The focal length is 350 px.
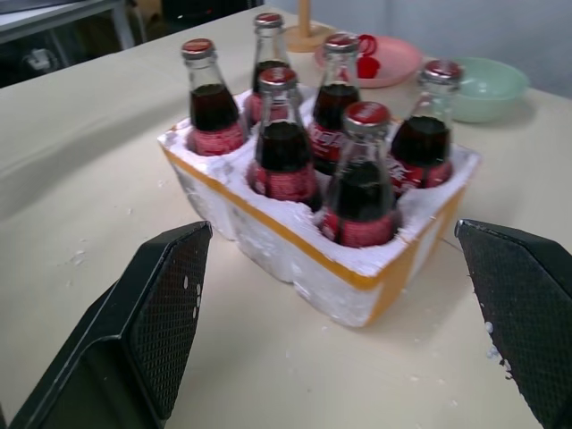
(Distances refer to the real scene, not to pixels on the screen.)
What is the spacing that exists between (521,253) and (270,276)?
279mm

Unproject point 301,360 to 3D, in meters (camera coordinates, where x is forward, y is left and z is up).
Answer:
(0.288, -0.017, -0.120)

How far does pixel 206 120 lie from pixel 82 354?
27.6 cm

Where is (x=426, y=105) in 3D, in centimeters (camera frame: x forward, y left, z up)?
(25.4, -10.5, 7.9)

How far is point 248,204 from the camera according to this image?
272 mm

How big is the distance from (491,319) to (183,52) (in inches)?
11.31

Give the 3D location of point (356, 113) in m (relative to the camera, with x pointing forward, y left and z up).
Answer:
(0.204, -0.043, 0.058)

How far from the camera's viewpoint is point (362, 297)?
0.24 meters

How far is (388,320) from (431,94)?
18.8 centimetres

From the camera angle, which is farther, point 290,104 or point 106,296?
point 290,104

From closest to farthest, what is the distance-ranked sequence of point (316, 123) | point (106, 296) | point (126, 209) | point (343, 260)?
point (106, 296) → point (343, 260) → point (316, 123) → point (126, 209)

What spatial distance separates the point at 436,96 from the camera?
24.6 cm

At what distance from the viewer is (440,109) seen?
0.25m

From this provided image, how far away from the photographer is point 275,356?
291 millimetres

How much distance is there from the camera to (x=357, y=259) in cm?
23.0

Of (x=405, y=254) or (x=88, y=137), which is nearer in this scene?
(x=405, y=254)

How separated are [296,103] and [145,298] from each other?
21.7 cm

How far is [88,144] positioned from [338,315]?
0.45 metres

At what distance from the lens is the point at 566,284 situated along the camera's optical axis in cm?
6.3

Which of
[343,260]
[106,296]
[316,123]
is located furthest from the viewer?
[316,123]

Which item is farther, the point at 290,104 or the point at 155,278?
the point at 290,104

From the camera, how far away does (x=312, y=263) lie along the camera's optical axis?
0.838ft

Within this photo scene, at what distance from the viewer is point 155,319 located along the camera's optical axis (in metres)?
0.07
